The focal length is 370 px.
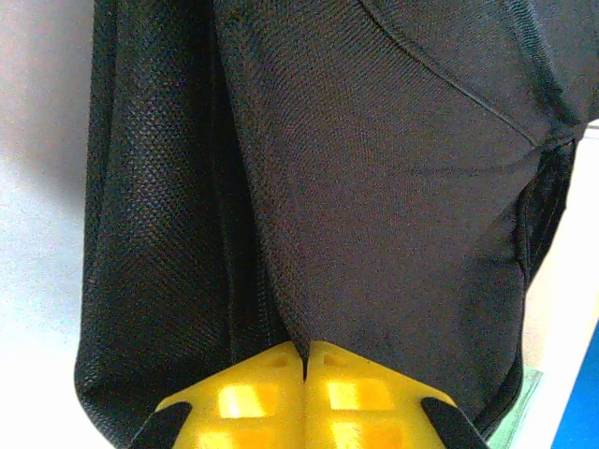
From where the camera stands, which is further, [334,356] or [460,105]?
[460,105]

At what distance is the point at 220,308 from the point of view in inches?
3.95

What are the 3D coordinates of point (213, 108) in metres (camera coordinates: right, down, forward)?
(-0.021, -0.028, 0.091)

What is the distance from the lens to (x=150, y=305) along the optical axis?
89 mm

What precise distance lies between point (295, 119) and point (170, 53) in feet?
0.14

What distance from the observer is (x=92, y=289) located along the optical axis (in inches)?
3.24

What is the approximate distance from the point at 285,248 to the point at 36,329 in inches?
2.67

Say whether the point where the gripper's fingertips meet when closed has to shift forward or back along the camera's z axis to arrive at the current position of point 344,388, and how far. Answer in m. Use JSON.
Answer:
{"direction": "back", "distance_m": 0.023}

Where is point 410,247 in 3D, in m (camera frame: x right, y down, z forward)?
(0.053, 0.011, 0.176)

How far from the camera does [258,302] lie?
0.10 meters

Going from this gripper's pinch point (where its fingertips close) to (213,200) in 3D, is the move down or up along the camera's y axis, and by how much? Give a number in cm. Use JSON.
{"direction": "up", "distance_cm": 4.1}

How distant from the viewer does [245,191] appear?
0.325ft

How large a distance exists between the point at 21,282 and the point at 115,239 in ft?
0.10

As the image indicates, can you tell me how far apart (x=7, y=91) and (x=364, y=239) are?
12.0 cm

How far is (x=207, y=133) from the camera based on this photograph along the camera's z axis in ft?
0.30

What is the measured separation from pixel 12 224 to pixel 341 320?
113 mm

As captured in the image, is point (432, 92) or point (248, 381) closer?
point (248, 381)

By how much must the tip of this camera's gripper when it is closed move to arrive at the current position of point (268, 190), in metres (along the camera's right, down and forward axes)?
(-0.010, -0.043, 0.001)

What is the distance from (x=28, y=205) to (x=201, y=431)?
2.63 inches

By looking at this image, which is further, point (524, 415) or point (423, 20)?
point (524, 415)

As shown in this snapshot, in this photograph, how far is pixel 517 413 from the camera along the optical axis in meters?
0.44

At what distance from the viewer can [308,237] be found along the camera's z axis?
12.6cm

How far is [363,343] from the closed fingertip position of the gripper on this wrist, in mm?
77

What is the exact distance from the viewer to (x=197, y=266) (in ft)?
0.31

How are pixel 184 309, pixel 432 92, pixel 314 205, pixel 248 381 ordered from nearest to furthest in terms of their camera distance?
pixel 248 381
pixel 184 309
pixel 314 205
pixel 432 92

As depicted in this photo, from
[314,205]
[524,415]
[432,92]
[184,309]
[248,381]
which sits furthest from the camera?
[524,415]

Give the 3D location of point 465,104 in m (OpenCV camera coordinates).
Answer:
(0.081, -0.059, 0.179)
